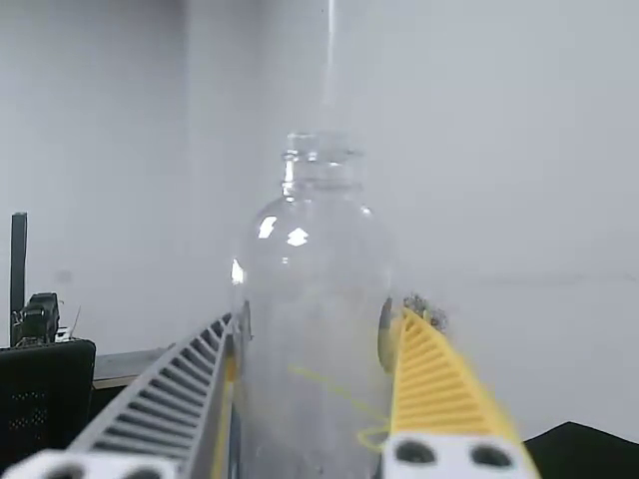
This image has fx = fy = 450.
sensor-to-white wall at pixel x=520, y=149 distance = 107 centimetres
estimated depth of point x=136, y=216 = 213 centimetres
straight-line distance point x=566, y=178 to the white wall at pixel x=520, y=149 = 13 centimetres
